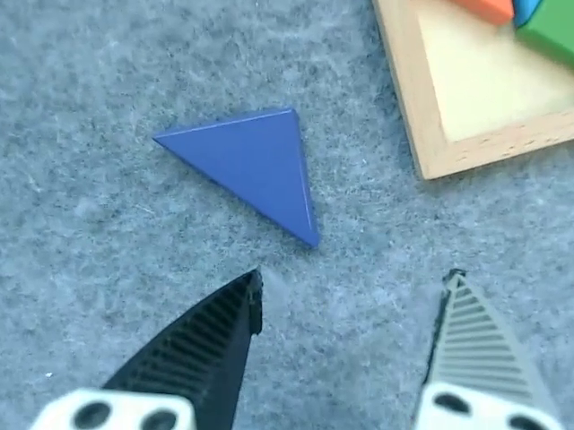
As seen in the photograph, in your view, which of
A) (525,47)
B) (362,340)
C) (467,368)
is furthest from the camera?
(362,340)

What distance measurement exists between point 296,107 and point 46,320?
0.124 m

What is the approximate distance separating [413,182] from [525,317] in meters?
0.062

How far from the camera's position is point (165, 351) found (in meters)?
0.090

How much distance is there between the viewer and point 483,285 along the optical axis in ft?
0.454

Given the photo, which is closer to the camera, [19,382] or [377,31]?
[377,31]

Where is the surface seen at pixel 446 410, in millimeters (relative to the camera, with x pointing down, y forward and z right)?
(35, 72, 28)

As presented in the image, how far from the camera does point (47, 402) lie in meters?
0.164

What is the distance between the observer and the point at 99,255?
0.483ft

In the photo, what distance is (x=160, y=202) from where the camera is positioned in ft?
0.464

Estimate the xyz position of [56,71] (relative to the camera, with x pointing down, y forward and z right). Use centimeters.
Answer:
(-4.7, 13.3, -7.6)

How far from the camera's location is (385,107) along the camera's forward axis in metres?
0.128

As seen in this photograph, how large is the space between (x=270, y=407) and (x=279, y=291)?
48mm

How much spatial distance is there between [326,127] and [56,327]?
4.99 inches

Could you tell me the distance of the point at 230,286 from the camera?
11.5 centimetres

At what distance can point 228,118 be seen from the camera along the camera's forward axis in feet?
0.434

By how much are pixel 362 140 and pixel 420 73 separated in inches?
1.01

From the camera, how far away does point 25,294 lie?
155 mm

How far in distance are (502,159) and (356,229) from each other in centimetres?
4.9

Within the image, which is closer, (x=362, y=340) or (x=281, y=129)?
(x=281, y=129)

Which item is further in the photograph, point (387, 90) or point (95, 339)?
point (95, 339)

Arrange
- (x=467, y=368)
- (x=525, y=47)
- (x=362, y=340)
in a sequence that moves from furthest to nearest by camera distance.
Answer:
(x=362, y=340) → (x=525, y=47) → (x=467, y=368)

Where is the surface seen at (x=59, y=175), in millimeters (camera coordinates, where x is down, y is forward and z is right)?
(-14, 141, -79)
